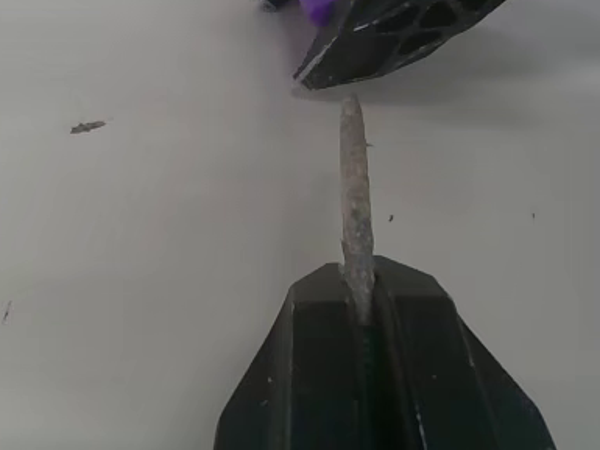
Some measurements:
Operator: Depth reading at the spot at column 27, row 307 (cm)? Reply in plain English.
Robot: The spot at column 27, row 307 is at a depth of 11.0 centimeters.
Operator: Need depth of the spot at column 359, row 365 from the camera. (Unit: cm) Reply in plain English.
Robot: In this image, the depth of the spot at column 359, row 365 is roughly 6.9 centimeters.
Operator: Please compare the spot at column 33, row 290 and the spot at column 507, row 78 and say which is nearer to the camera. Reply in plain English.
Robot: In this photo, of the spot at column 33, row 290 and the spot at column 507, row 78, the one closer to the camera is the spot at column 33, row 290.
Operator: does the spot at column 72, row 225 sit closer to the lens than the spot at column 592, row 100 does
(yes/no)
Robot: yes
